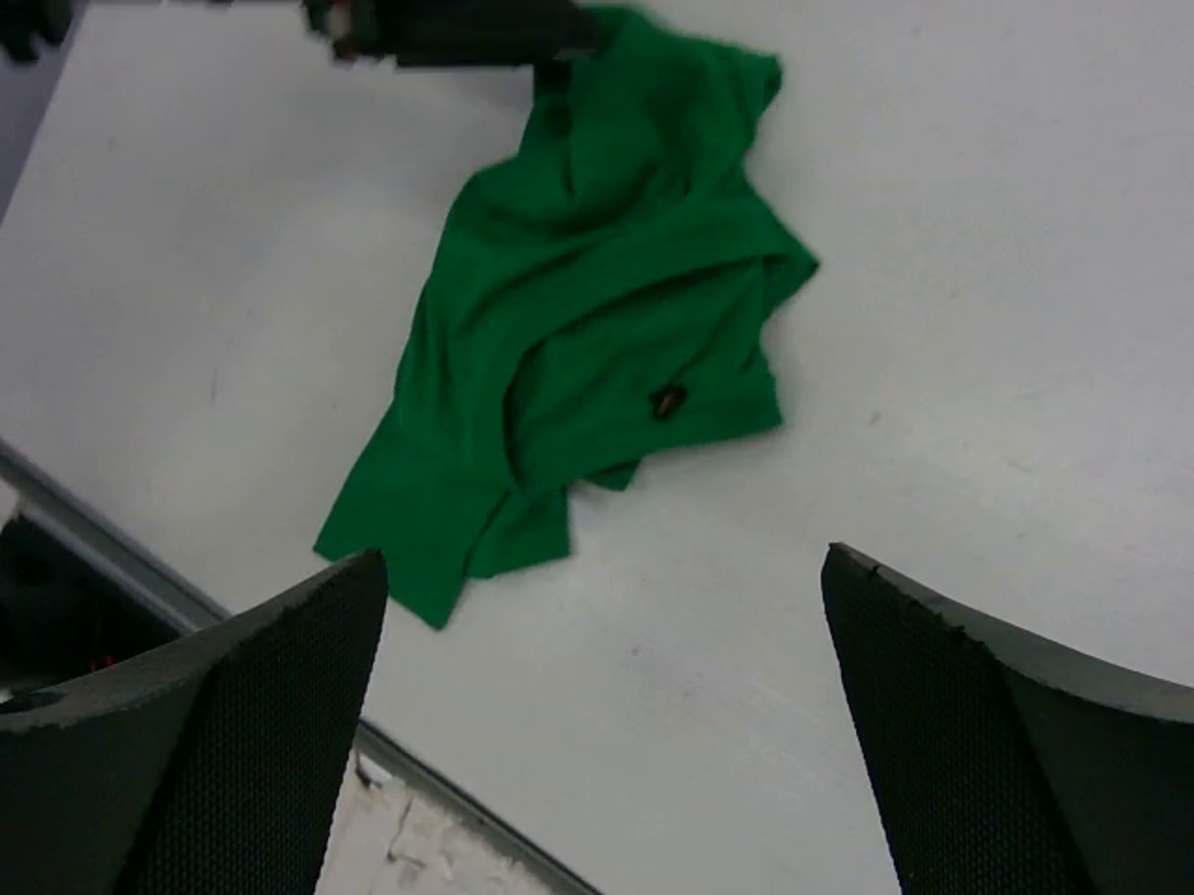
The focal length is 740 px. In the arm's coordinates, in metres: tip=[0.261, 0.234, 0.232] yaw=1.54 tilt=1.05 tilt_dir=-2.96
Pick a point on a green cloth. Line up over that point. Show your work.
Green cloth: at (610, 271)
Where the gripper would land: (769, 554)
Offset right in the picture ~ -0.058 m
Offset up in the picture ~ 0.128 m
Picture right, in the arm's axes = (cos(yaw), sin(yaw)) = (cos(1.54), sin(1.54)) = (0.031, 1.000)
Picture up, in the arm's axes = (-sin(yaw), cos(yaw)) = (-1.000, 0.031)
Move = offset right * picture right + offset up * picture up = -0.058 * (0.031, 1.000) + 0.128 * (-1.000, 0.031) = (-0.130, -0.054) m
Target = tip + move = (0.261, 0.234) + (-0.130, -0.054) = (0.131, 0.180) m
Distance to move = sqrt((-0.130)**2 + (-0.054)**2) = 0.141 m
Lined up before the move (within 0.02 m)? 0.141 >= 0.02, so no
